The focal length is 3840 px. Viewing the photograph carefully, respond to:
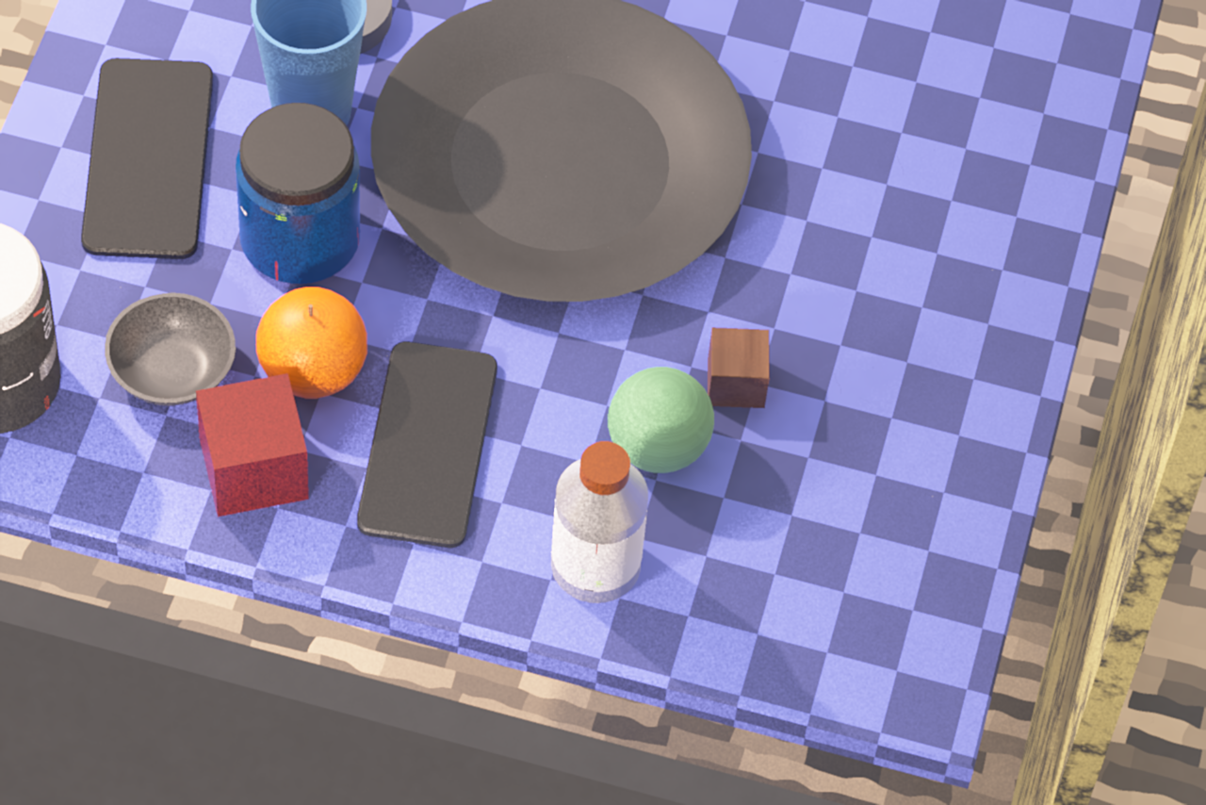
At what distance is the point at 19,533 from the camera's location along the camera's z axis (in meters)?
2.405

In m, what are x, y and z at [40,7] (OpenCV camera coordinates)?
(-0.524, -0.368, 3.572)

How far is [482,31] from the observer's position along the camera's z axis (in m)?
2.579

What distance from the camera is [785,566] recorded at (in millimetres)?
2392

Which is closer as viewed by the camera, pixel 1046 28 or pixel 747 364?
pixel 747 364

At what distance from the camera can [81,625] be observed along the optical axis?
1.718 metres

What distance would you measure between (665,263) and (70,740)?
78.1 cm

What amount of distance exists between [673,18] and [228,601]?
2.787 feet

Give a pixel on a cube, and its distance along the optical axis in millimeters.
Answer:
[252,445], 2353 millimeters

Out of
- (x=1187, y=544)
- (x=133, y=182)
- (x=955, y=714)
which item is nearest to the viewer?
(x=955, y=714)

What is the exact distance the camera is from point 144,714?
175.8 centimetres

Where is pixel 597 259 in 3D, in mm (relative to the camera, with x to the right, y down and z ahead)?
(-3, -93, 2498)

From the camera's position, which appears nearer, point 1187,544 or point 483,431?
point 483,431

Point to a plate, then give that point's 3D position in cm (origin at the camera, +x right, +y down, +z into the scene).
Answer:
(561, 147), at (-2.8, -16.9, 254.8)

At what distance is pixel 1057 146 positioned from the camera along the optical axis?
257.3 cm

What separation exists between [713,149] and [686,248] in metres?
0.086

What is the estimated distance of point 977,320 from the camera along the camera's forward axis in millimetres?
2496

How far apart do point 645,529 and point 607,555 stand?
0.084 m

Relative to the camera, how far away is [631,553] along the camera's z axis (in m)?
2.336
